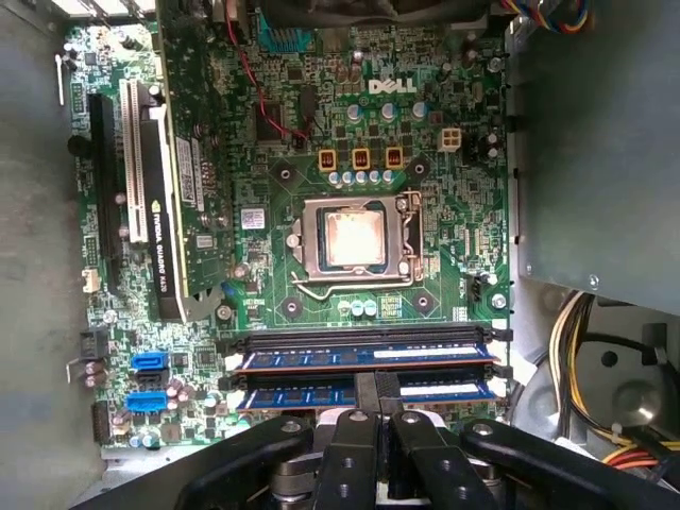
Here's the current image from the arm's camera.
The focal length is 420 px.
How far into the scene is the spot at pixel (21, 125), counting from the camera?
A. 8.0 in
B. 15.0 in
A. 8.0 in

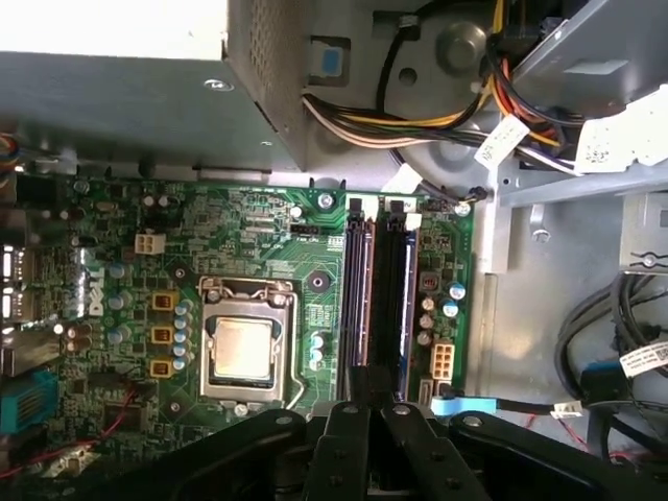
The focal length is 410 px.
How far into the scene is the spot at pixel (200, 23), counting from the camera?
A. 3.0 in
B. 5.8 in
A. 3.0 in

